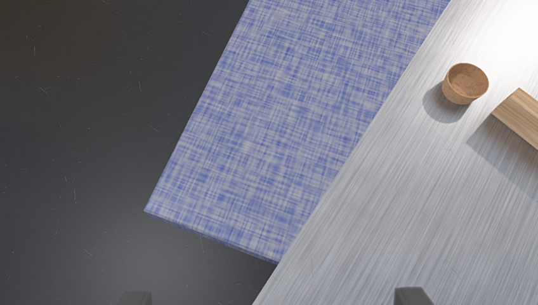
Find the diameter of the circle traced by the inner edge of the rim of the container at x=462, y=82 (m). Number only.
0.04
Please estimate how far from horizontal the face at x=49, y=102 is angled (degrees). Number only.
0
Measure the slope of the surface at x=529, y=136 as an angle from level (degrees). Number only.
90
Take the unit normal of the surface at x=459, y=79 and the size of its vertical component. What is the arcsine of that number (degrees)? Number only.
90
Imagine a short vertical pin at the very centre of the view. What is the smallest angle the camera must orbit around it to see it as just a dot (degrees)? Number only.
23
